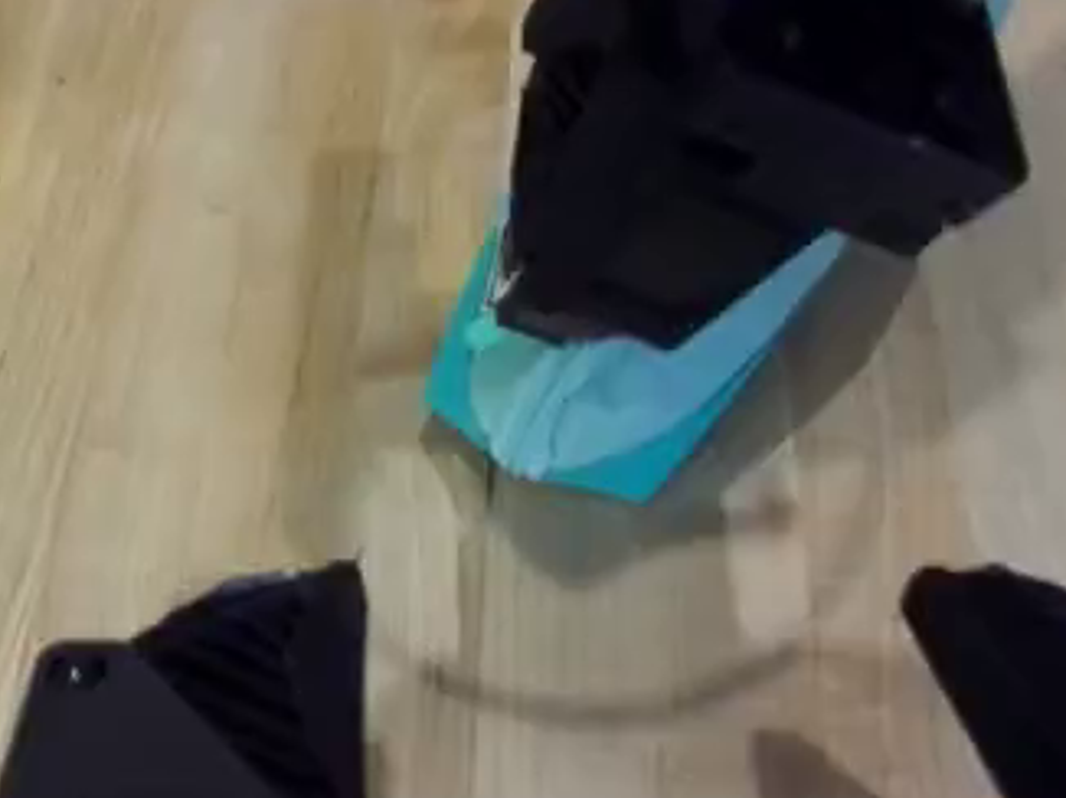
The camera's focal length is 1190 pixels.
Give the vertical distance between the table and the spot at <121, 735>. 21.6 cm.
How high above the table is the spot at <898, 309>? 0.0 cm.
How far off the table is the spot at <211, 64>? 0.0 cm.
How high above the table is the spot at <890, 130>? 17.1 cm.
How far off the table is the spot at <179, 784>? 21.9 cm.
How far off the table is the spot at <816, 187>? 15.8 cm.
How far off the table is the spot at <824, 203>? 15.3 cm.
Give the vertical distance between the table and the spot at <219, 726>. 21.4 cm.
